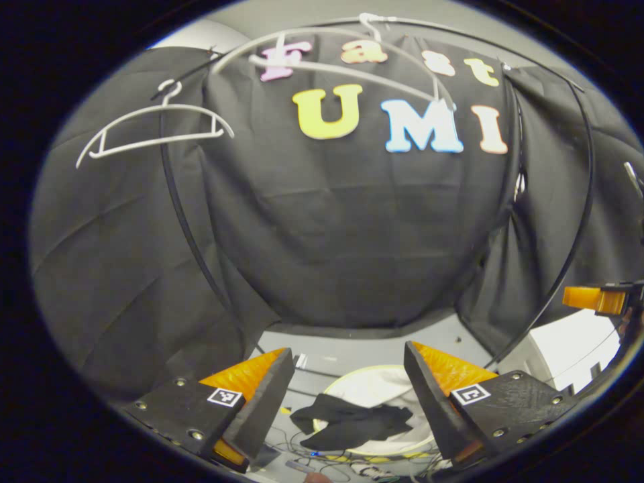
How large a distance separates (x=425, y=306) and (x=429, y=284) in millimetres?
200

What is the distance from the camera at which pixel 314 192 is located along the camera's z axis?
93.7 centimetres

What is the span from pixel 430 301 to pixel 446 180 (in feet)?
2.532

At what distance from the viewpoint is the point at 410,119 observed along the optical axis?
77.5 cm

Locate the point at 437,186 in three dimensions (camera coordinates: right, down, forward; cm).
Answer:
(51.6, -29.0, 83.6)

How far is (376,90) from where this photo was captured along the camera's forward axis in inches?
29.59

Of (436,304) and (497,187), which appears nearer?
(497,187)

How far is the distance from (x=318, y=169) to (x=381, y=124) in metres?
0.372

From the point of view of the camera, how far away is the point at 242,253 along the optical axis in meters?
1.123

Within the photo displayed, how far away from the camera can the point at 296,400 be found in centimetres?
78.2

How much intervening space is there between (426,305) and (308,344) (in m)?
0.755

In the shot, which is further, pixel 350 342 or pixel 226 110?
pixel 350 342

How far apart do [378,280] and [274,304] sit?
0.677m

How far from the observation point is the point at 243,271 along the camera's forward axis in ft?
3.866

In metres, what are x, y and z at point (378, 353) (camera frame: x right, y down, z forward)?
(0.294, 0.704, 0.995)

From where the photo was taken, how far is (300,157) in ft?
2.943

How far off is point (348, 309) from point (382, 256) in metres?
0.432

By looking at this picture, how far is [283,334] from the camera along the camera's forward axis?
1.276 metres

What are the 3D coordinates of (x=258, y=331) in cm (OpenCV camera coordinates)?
(-43.1, 65.7, 124.8)

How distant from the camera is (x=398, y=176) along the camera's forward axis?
0.853m
